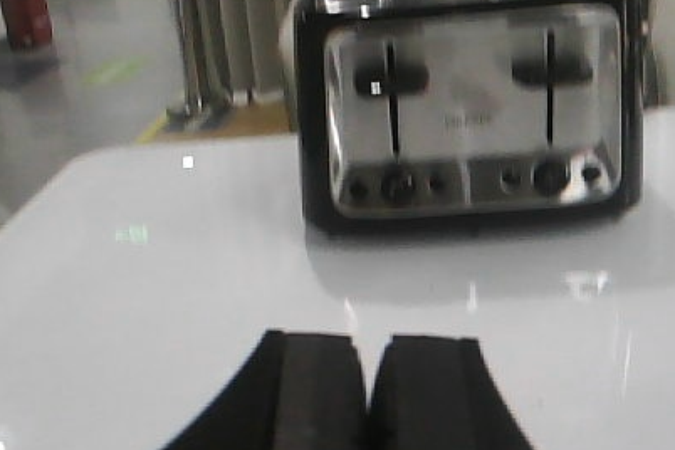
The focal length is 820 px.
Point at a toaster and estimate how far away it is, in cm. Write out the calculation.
Position in the image: (469, 91)
Edges: (291, 104), (638, 79)
Size in the image = sqrt((638 - 291)**2 + (104 - 79)**2) = 348 px
Physical size ~ 25.9 cm
Distance from the camera = focal length * physical size / size in the image = 820 * 25.9 / 348 = 61.0 cm
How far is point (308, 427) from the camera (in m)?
0.093
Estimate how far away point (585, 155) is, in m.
0.623
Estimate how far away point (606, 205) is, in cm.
63.3
